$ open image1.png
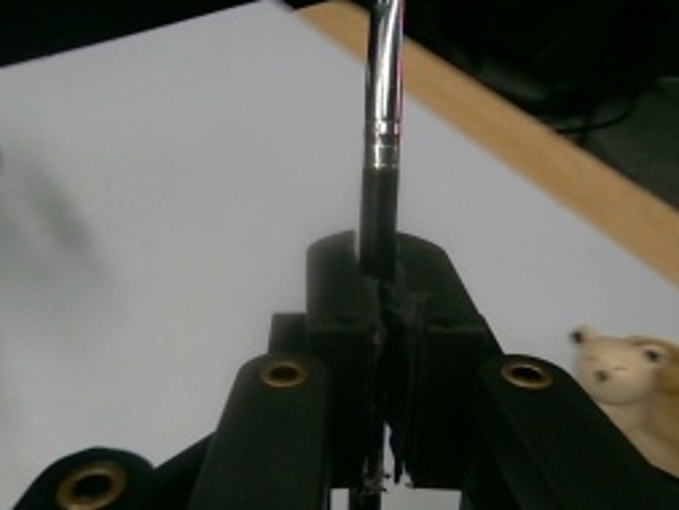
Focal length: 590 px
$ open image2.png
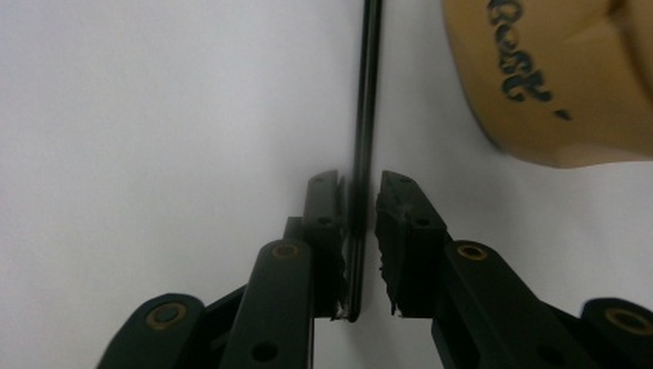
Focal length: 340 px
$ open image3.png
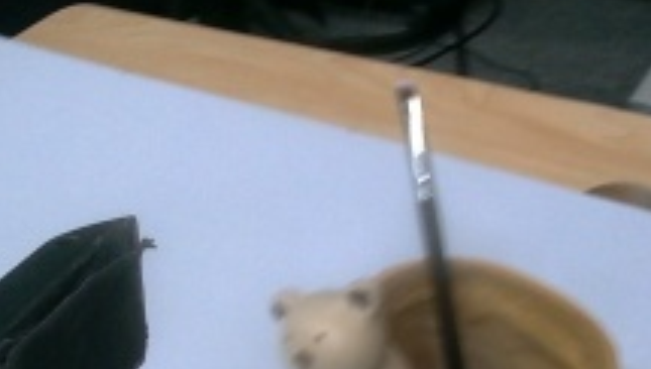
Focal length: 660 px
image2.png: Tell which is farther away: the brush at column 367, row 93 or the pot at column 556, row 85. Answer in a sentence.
That would be the brush.
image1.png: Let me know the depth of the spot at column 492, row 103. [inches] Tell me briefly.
22.5 inches, roughly.
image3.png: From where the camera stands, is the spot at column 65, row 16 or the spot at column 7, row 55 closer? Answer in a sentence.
The spot at column 7, row 55 is nearer.
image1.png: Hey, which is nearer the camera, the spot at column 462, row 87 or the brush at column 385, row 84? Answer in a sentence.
Pretty sure it's the brush at column 385, row 84.
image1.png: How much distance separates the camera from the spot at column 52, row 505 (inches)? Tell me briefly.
Roughly 2.1 inches.
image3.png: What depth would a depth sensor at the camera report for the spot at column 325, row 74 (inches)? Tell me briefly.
Roughly 18.9 inches from the viewpoint.
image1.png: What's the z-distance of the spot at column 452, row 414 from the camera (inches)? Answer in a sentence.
It's roughly 3.1 inches from the lens.
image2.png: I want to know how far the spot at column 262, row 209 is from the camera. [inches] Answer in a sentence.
Its depth is about 4.3 inches.
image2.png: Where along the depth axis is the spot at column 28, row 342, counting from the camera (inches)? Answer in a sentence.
The spot at column 28, row 342 sits about 4.2 inches away.
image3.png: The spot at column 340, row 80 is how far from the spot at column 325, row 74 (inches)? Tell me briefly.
roughly 0.6 inches
